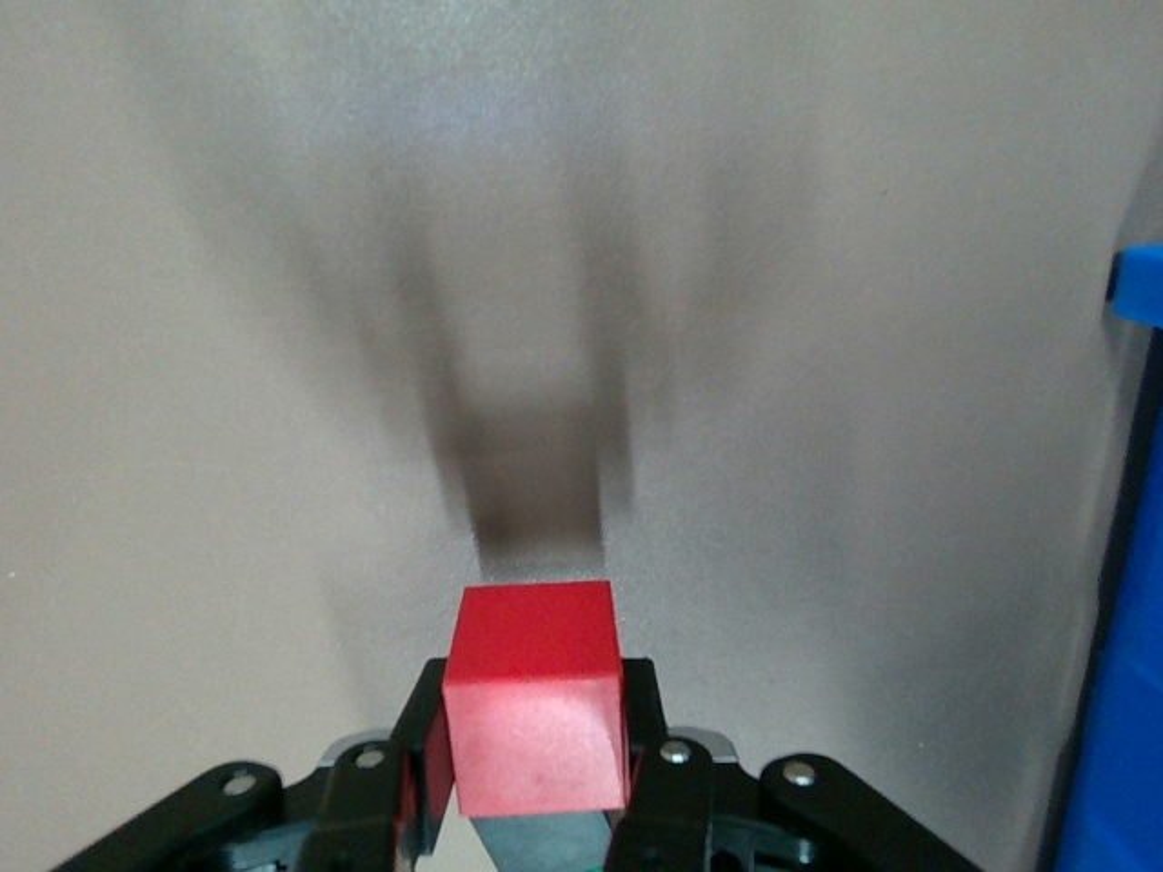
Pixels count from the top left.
What's your best estimate of how long the red cube seen at (535,685) is? No need to be exact.
Answer:
The estimate for the length of the red cube seen at (535,685) is 5 cm.
Distance of the red cube seen at (535,685) from the lens? No need to be exact.
Answer:
In this image, the depth of the red cube seen at (535,685) is roughly 13 cm.
is the red cube seen at (535,685) thinner than 5.6 cm across
Answer yes or no.
Answer:
Yes.
